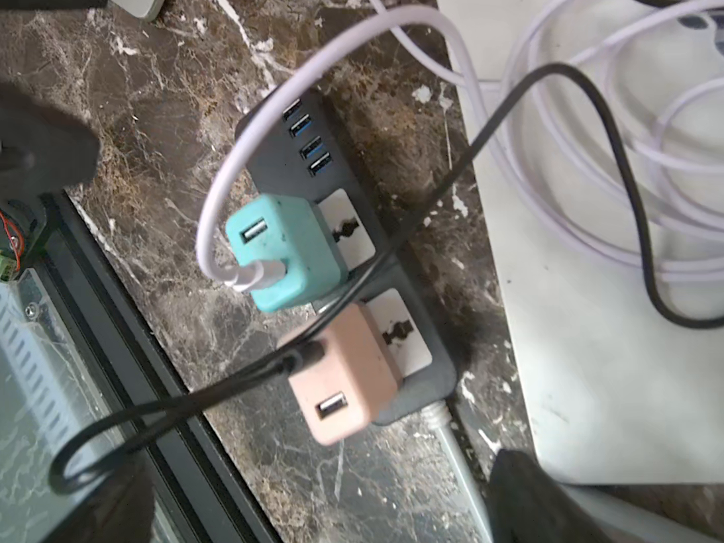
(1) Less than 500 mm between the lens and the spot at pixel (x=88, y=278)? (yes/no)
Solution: Yes.
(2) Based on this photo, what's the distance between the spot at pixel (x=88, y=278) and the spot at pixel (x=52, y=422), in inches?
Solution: Best guess: 4.1 in.
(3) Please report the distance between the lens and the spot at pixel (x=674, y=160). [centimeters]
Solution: That's 17.7 cm.
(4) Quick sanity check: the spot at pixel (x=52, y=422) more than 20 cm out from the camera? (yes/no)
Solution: Yes.
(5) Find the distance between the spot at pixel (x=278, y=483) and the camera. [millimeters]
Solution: Estimated at 263 mm.
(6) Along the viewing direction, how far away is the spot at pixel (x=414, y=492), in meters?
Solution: 0.235 m.
